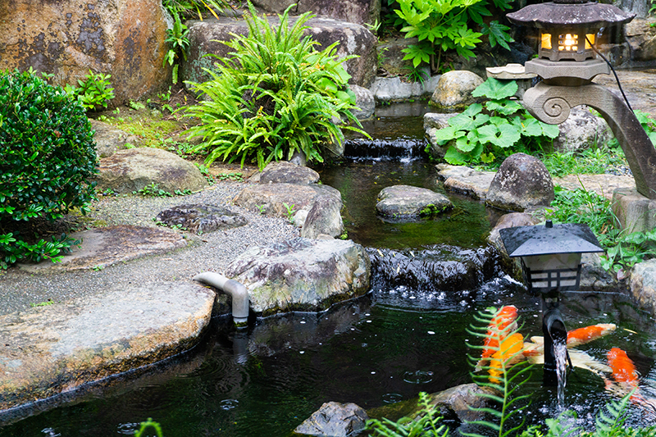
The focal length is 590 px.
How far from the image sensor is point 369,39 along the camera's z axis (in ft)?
36.6

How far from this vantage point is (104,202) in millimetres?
6535

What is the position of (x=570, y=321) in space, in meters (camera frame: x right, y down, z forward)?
(2.02, 0.86, 4.91)

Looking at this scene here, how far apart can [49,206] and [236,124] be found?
12.1 feet

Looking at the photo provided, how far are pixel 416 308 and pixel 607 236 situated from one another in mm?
2023

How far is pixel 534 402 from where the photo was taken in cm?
359

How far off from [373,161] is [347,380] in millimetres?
5498

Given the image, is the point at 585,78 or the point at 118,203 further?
the point at 118,203

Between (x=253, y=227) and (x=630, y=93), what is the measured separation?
7.94 meters

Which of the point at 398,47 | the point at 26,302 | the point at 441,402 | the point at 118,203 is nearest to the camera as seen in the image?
the point at 441,402

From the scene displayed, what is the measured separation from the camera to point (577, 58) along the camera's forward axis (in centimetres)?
449

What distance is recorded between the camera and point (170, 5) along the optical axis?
33.3ft

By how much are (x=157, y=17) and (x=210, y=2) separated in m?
1.47

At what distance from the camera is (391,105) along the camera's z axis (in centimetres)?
1201

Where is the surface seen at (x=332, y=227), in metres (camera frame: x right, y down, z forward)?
(0.05, 0.09, 6.05)

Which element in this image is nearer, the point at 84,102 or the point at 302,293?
the point at 302,293

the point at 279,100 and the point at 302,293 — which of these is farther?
the point at 279,100

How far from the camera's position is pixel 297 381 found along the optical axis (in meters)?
4.06

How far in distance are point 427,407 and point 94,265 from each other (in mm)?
3664

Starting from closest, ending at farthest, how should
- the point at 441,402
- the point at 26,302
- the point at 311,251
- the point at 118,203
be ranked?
the point at 441,402, the point at 26,302, the point at 311,251, the point at 118,203

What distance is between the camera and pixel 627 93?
416 inches

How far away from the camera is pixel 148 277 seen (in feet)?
16.1

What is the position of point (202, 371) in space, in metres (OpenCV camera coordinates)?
(-0.89, 1.09, 4.18)
